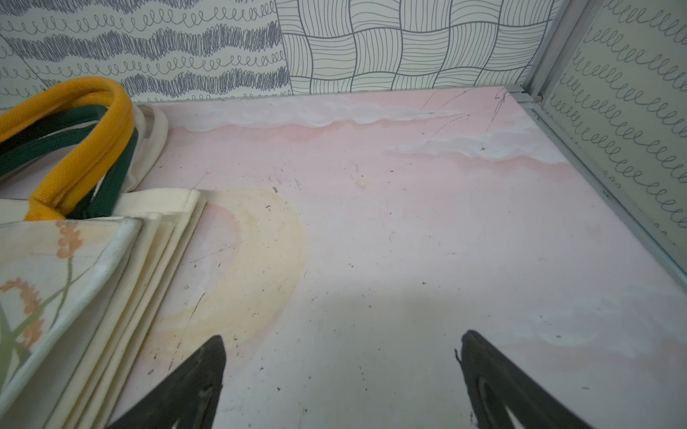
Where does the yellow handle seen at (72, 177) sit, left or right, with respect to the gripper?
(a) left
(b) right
a

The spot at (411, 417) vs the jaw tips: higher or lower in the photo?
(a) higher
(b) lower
b

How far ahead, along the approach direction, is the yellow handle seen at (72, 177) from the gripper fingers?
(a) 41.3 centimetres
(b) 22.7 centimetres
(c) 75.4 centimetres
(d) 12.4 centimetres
d

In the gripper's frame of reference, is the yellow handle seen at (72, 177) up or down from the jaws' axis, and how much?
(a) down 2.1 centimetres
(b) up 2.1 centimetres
b

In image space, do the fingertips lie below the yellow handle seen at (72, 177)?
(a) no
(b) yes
b

